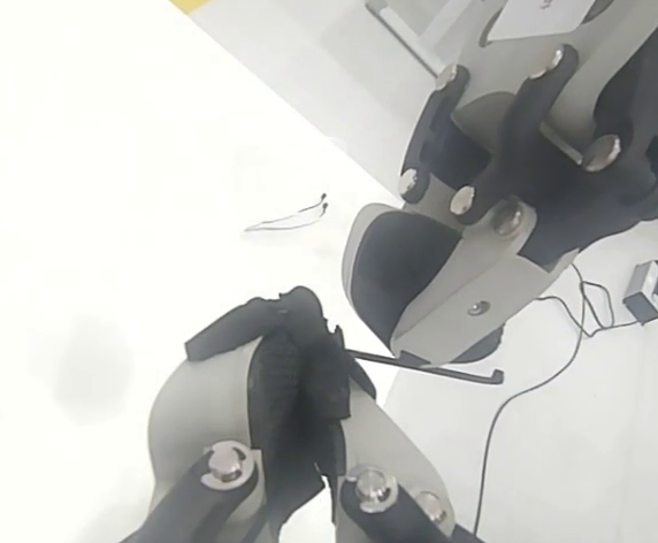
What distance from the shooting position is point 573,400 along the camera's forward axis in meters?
1.649

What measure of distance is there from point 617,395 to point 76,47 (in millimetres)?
1914

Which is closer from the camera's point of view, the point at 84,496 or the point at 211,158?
the point at 84,496

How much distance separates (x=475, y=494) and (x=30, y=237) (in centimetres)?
125.4

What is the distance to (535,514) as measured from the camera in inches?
52.86

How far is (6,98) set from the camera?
1.276 ft

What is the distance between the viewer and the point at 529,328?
170.0 centimetres

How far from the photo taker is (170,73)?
0.480 meters

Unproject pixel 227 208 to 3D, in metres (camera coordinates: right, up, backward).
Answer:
(-0.087, 0.047, -0.442)

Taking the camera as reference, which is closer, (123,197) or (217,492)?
(217,492)

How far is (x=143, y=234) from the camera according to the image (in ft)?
1.281

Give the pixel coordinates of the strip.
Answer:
(443, 373)

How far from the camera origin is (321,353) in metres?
0.110

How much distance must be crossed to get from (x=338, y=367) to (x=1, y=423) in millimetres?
272

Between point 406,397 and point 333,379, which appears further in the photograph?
point 406,397

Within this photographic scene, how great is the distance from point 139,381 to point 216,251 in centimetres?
12.6

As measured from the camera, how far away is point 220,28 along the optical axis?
5.176 ft

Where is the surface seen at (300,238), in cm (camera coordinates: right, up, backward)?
(-2.7, 2.4, -46.7)
